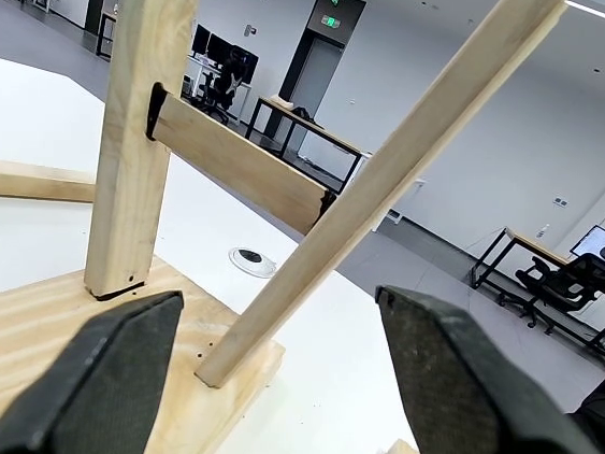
The distance between the lens and the upright legs located at (x=140, y=127) is 174 millimeters.
For the surface at (x=175, y=65) versus the surface at (x=315, y=279), the deeper object is the surface at (x=175, y=65).
Seen from the camera, the surface at (x=314, y=202) lies at a depth of 159 millimeters.
Weighing the surface at (x=200, y=325) against the surface at (x=139, y=48) for camera distance, the nearer is the surface at (x=139, y=48).
